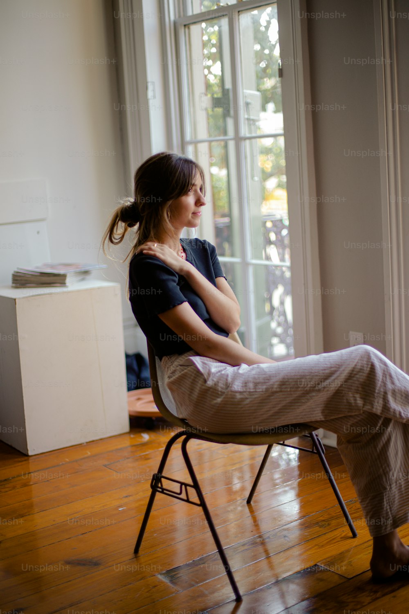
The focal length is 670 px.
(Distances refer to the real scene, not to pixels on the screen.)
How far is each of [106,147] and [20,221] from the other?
0.68 meters

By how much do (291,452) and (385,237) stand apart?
981mm

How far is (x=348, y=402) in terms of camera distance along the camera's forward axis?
67.8 inches

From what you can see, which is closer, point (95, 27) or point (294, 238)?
point (294, 238)

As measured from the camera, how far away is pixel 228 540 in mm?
2102

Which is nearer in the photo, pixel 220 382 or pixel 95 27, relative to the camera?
pixel 220 382

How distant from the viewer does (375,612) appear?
5.47 feet

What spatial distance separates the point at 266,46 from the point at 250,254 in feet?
3.20

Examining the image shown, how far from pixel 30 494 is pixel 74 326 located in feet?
2.56

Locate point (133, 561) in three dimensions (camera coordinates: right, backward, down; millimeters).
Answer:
(-213, -2008, 760)

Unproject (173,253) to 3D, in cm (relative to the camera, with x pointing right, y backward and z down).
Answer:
(-9, -195, -15)

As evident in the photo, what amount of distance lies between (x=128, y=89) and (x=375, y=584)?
280 centimetres

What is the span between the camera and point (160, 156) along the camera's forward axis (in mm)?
1991

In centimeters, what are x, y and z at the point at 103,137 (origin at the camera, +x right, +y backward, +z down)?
(-55, -369, -93)

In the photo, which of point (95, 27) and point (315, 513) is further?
point (95, 27)

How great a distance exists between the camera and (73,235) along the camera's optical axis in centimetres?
361

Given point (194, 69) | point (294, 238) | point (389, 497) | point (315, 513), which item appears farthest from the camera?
point (194, 69)

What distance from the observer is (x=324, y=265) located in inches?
109

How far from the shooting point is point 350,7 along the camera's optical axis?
2.47 metres

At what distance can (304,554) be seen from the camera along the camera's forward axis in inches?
77.9

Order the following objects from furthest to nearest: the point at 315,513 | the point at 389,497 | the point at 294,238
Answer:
the point at 294,238
the point at 315,513
the point at 389,497

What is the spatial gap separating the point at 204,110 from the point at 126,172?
1.94 ft

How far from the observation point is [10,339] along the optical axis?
2953 mm
